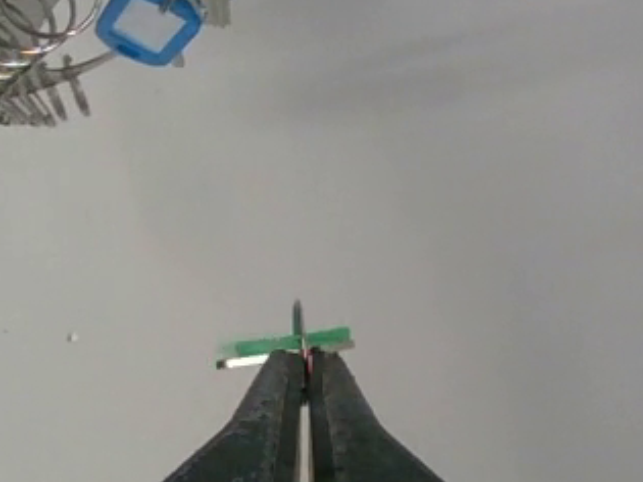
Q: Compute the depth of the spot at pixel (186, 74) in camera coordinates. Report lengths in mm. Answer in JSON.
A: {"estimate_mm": 409}
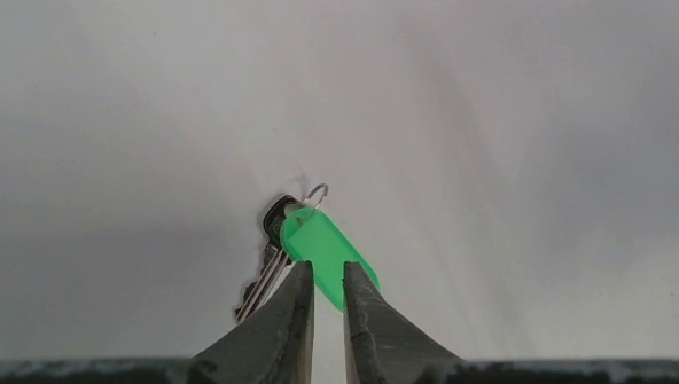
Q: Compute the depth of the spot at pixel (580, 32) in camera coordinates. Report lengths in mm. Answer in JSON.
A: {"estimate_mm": 345}
